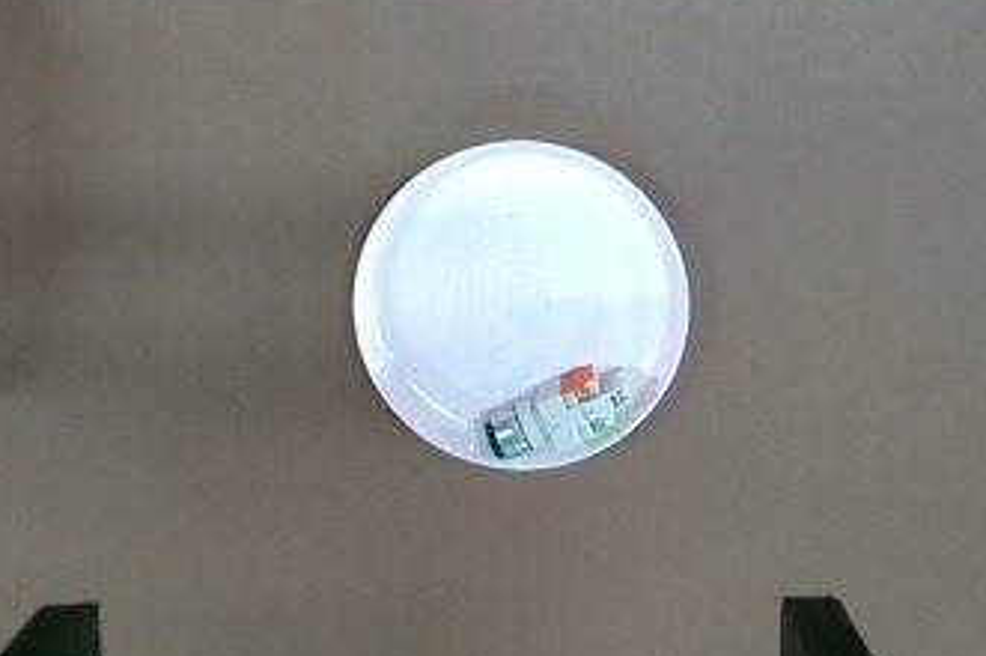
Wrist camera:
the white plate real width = 182 millimetres
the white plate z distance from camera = 640 millimetres
